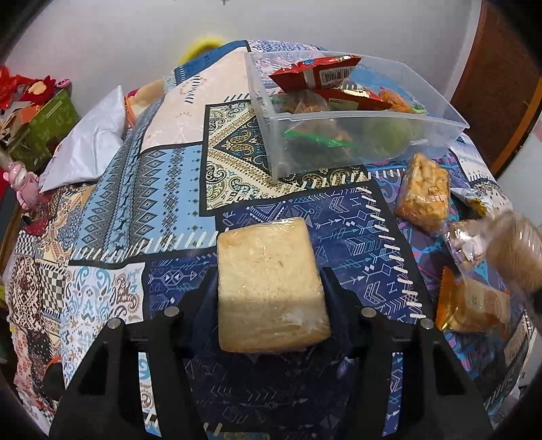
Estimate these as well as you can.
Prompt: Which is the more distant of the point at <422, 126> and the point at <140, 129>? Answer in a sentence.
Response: The point at <140, 129> is more distant.

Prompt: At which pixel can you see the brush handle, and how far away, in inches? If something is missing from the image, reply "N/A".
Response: N/A

